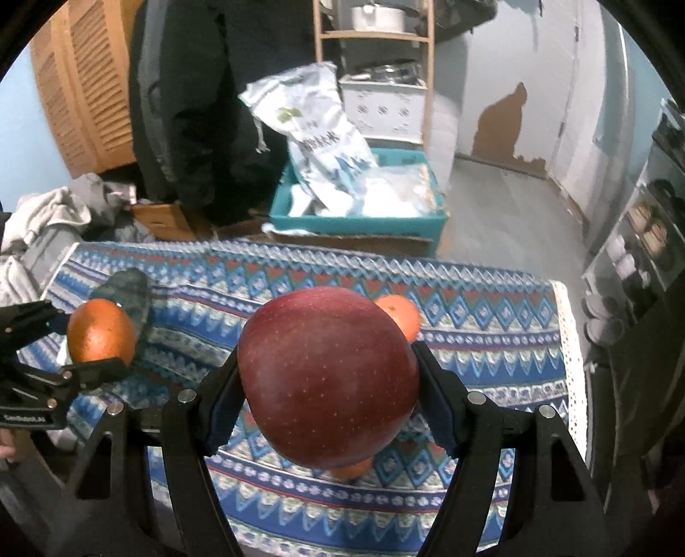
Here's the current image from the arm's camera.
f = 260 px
The red apple near 330,381 — depth, in centimetres? Number only.
=> 7.0
The bowl near 128,291 — depth, in centimetres? Number only.
=> 37.6
The surface at 328,472 — depth, in centimetres? Number only.
=> 22.2
The surface at 244,67 — depth, in centimetres? Number only.
=> 41.7
The surface at 313,349 — depth, in centimetres? Number only.
=> 7.3
